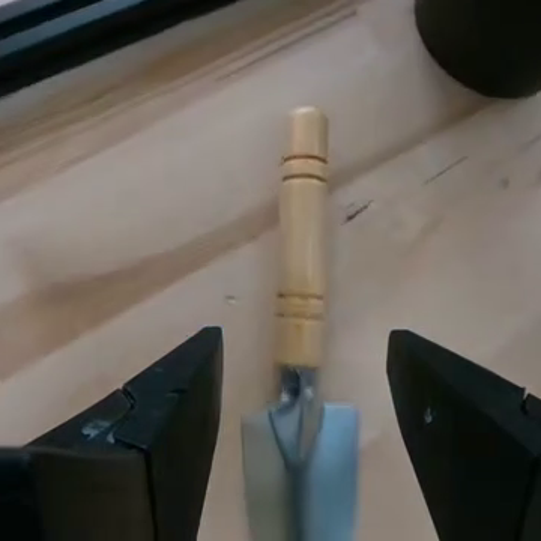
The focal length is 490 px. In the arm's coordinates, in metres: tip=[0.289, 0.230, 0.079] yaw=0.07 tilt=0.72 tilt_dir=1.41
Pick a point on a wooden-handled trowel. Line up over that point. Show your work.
Wooden-handled trowel: pixel (301, 256)
Where the gripper would land: (246, 397)
Offset right in the image ≈ 0.018 m
Offset up in the image ≈ 0.053 m
Image right, in the arm's axes = (cos(yaw), sin(yaw)) = (cos(0.07), sin(0.07)) = (0.998, 0.070)
Image up, in the arm's axes = (-sin(yaw), cos(yaw)) = (-0.070, 0.998)
Move = offset right × image right + offset up × image up = 0.018 × (0.998, 0.070) + 0.053 × (-0.070, 0.998) = (0.014, 0.054) m
Target = tip + move = (0.289, 0.230) + (0.014, 0.054) = (0.303, 0.284) m
Distance to move = √(0.014² + 0.054²) = 0.056 m
Already lined up (within 0.02 m)? 0.056 ≥ 0.02, so no
